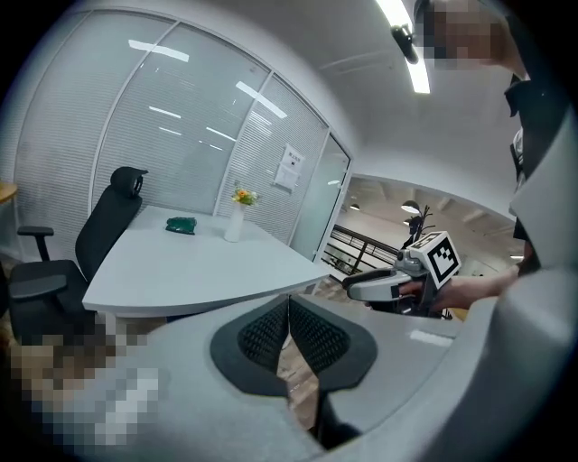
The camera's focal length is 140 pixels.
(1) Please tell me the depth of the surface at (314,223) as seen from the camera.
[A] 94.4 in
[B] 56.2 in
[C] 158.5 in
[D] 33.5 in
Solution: A
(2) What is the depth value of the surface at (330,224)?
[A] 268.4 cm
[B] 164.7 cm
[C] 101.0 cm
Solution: A
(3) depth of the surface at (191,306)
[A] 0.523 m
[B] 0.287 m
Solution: B
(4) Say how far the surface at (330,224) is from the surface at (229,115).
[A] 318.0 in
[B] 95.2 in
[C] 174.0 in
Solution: B
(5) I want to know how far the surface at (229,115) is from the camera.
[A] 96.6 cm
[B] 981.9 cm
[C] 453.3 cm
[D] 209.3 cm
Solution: A
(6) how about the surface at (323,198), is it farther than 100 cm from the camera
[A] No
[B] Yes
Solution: B
